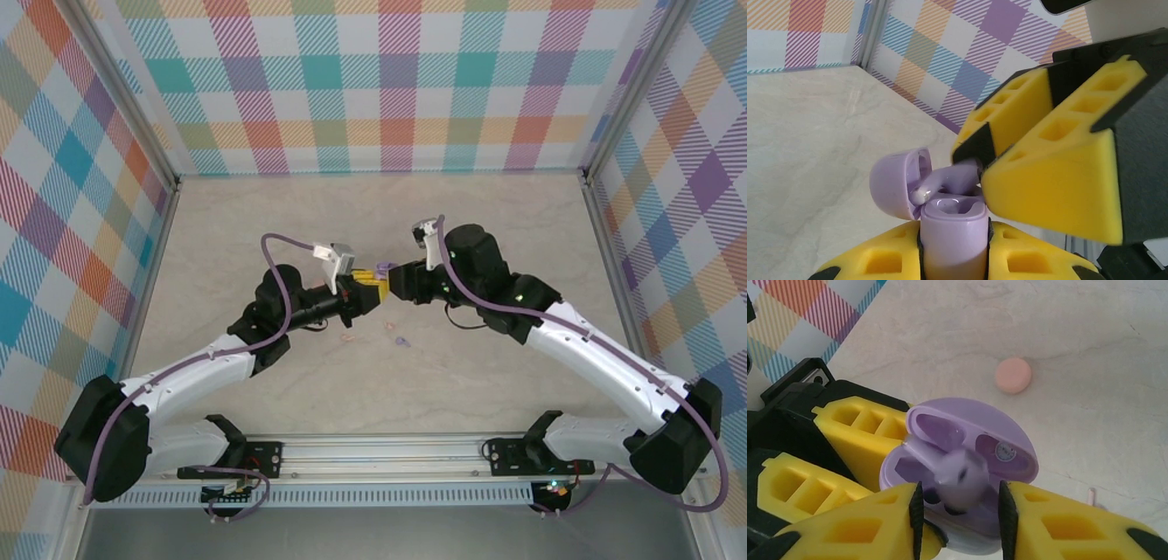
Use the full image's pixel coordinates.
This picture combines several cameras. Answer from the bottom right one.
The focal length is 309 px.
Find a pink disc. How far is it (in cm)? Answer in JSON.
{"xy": [1013, 375], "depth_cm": 39.6}
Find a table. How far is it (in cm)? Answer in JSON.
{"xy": [1100, 287], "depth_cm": 41.2}
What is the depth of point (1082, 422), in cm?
34.5
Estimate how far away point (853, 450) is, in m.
0.122
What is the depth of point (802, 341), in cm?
65.9
